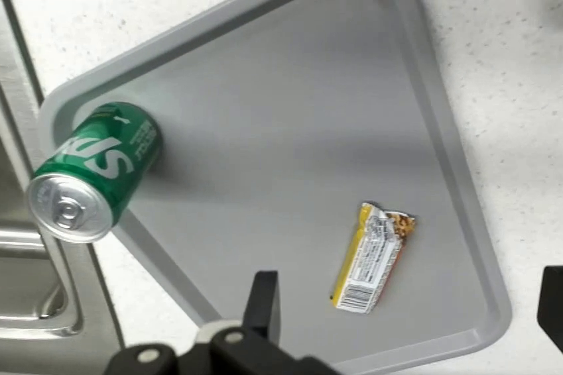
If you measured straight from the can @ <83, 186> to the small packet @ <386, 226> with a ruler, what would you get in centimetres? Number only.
23.7
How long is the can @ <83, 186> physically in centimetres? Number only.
11.2
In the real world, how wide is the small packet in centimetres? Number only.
4.2
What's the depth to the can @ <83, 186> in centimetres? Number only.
29.5
